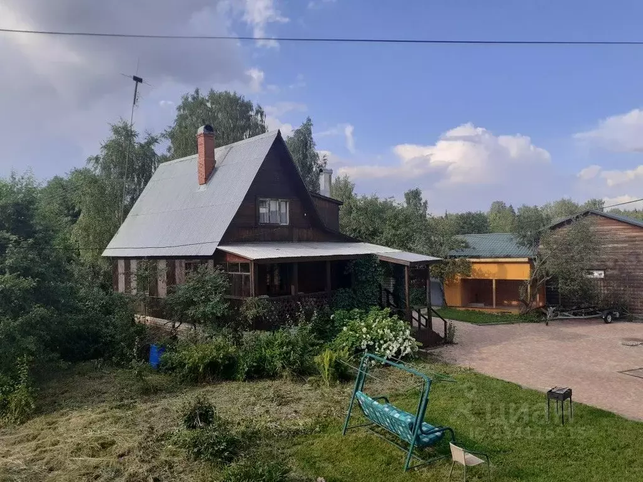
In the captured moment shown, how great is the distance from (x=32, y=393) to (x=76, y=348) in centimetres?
414

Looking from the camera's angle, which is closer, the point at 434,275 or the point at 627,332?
the point at 627,332

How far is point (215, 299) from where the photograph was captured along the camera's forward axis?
12.4 meters

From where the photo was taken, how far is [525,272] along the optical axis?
75.4 ft

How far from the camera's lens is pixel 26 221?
10.5m

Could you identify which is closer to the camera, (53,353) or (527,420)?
(527,420)

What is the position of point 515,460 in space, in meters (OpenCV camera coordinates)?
(2.65, 3.01, 6.26)

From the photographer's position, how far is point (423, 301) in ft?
74.6

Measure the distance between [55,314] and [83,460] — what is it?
498cm

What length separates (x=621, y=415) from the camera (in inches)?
317

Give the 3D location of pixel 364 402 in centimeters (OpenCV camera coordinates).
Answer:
(63, 237, 671)

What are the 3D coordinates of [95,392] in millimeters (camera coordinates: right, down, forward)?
(-4599, 3089, 9312)

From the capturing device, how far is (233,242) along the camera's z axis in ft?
49.6

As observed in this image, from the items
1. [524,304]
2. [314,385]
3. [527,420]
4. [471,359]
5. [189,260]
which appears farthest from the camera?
[524,304]

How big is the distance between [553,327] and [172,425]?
54.2ft

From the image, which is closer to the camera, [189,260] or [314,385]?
[314,385]

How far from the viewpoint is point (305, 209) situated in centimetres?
1759

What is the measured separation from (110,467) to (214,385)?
3.99 metres

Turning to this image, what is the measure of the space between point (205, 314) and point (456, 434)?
24.3 ft

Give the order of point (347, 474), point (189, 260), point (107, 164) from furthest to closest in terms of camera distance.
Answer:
point (107, 164), point (189, 260), point (347, 474)

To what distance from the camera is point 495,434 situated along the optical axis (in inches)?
283

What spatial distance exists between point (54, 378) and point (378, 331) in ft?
25.7

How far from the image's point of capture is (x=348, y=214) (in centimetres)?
2650
